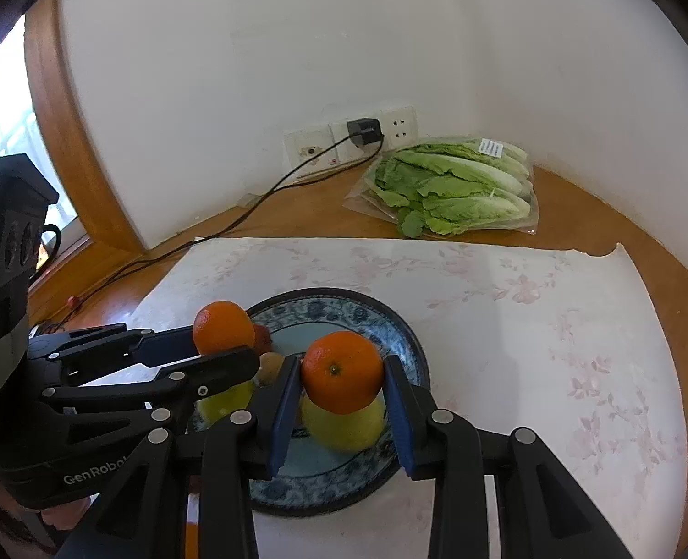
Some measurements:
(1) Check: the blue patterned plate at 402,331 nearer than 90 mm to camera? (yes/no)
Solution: no
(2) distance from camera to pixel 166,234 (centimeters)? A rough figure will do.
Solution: about 47 cm
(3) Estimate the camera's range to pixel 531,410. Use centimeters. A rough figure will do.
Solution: about 14 cm
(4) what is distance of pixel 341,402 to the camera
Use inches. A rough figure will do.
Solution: about 4 in
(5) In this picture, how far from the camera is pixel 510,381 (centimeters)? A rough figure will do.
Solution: about 16 cm
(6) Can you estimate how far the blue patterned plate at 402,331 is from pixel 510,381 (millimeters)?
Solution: about 87 mm
